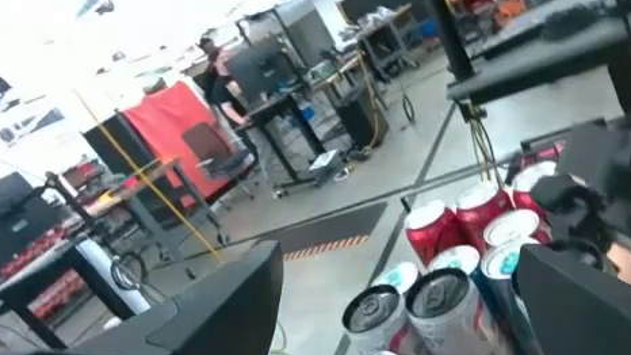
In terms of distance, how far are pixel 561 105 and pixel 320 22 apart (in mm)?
3307

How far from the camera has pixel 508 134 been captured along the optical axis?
9.882ft

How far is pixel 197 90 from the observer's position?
525.9 centimetres

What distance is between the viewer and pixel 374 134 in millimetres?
4556

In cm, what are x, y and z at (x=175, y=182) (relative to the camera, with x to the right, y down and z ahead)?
(-143.7, 5.2, 471.8)

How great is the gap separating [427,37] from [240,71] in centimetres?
286.5

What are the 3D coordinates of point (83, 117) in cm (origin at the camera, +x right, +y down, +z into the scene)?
(-248.1, -64.6, 499.0)

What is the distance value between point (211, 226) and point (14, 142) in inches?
82.46

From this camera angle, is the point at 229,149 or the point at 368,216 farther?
the point at 229,149

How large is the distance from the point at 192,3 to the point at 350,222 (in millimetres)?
3536

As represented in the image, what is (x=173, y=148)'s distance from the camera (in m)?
5.146

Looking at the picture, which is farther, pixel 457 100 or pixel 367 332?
pixel 457 100

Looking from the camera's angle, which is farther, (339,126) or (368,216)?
(339,126)

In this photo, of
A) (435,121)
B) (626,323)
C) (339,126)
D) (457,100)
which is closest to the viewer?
(626,323)

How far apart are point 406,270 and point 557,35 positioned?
78.8cm

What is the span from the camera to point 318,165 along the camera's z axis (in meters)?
4.526

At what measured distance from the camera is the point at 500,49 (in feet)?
3.530

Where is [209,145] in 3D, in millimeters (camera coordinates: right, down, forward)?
(-1216, -366, 5250)

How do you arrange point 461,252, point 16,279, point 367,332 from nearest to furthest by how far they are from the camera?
point 367,332
point 461,252
point 16,279

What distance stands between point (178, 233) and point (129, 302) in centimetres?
151.7

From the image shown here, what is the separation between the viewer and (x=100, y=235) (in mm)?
3247

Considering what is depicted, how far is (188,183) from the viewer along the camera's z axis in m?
4.735

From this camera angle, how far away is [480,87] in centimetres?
99.3
